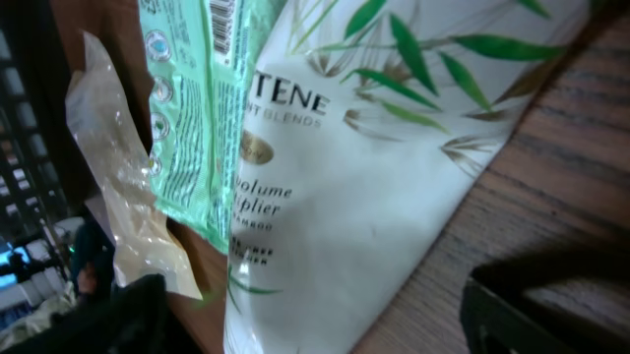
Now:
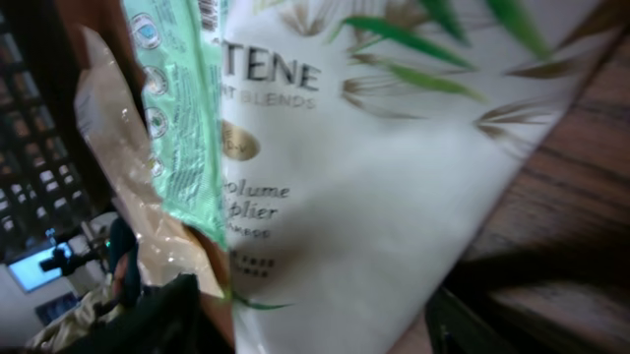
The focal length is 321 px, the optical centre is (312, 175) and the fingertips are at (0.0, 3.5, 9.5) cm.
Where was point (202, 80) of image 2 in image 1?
[208, 92]
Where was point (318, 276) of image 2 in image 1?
[308, 265]
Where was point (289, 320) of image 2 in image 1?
[279, 304]
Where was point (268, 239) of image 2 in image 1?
[269, 232]
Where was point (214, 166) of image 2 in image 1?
[210, 168]
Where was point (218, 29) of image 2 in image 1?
[229, 52]
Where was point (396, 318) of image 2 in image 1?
[371, 306]
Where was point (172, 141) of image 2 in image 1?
[172, 144]
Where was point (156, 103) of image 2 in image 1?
[160, 109]
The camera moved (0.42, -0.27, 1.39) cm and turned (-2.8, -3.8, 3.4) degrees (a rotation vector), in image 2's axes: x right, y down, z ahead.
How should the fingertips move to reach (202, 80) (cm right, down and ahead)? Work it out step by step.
In image 1: (208, 92)
Lens distortion: small
Without the rotation = (208, 92) rotated by (2.8, 3.8, -3.4) degrees = (225, 83)
Shift in x = 225 − 202 = 23 px
Pixels from centre = 225 − 312 = -87 px
Depth = (focal length × move right − pixels from centre × move ahead) ÷ shift = (321 × 0.42 − (-87) × 1.39) ÷ 23 = (134.82 − (-120.93)) ÷ 23 = 255.75 ÷ 23 = 11.1 cm
Right of the camera = (x − centre x) × depth ÷ focal length = (202 − 312) × 11.1 ÷ 321 = -3.8 cm
Down from the camera = (y − centre y) × depth ÷ focal length = (80 − 175) × 11.1 ÷ 321 = -3.3 cm
Offset = (right, down, depth) − fingertips = (-3.8, -3.3, 11.1) − (0.0, 3.5, 9.5) = (-3.8, -6.8, 1.6) cm
Between the fingers? no
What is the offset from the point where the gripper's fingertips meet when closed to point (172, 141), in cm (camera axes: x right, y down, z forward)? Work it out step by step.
In image 1: (172, 144)
Lens distortion: small
Without the rotation = (172, 144) rotated by (2.8, 3.8, -3.4) degrees = (194, 137)
Shift in x = 194 − 172 = 22 px
Pixels from centre = 194 − 312 = -118 px
Depth = (focal length × move right − pixels from centre × move ahead) ÷ shift = (321 × 0.42 − (-118) × 1.39) ÷ 22 = (134.82 − (-164.02)) ÷ 22 = 298.84 ÷ 22 = 13.6 cm
Right of the camera = (x − centre x) × depth ÷ focal length = (172 − 312) × 13.6 ÷ 321 = -5.9 cm
Down from the camera = (y − centre y) × depth ÷ focal length = (141 − 175) × 13.6 ÷ 321 = -1.4 cm
Offset = (right, down, depth) − fingertips = (-5.9, -1.4, 13.6) − (0.0, 3.5, 9.5) = (-5.9, -4.9, 4.1) cm
Between the fingers? no
